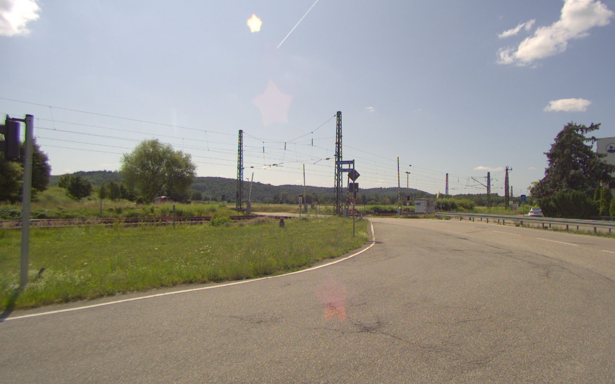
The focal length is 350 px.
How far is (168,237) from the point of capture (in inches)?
655

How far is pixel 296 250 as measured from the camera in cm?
964

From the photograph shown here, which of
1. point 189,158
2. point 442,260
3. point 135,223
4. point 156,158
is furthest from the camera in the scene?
point 189,158

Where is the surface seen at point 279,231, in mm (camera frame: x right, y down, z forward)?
(-1576, 2126, 19390)

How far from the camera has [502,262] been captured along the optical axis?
877cm

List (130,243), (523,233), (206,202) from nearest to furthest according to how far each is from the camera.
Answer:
(130,243) < (523,233) < (206,202)

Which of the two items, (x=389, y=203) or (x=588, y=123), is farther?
(x=389, y=203)

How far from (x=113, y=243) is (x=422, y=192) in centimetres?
3555

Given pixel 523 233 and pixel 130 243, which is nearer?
pixel 130 243

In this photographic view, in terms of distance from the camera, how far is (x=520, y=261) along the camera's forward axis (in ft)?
29.9

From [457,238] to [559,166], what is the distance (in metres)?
29.8

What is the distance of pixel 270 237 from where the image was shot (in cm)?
1539

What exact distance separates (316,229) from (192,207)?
88.8ft

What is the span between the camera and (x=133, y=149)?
6142 centimetres

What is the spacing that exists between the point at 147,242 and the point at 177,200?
35.4m

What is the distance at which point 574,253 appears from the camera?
10.8 m

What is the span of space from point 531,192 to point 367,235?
29.2 m

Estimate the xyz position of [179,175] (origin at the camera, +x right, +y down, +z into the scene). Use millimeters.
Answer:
(-24003, -3014, 65443)

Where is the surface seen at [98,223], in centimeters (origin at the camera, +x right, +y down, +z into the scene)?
(-1268, 183, 2129)

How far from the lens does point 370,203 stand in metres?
71.5

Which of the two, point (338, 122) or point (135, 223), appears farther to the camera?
point (338, 122)

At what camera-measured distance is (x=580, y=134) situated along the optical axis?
3549 centimetres

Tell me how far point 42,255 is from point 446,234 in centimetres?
1554
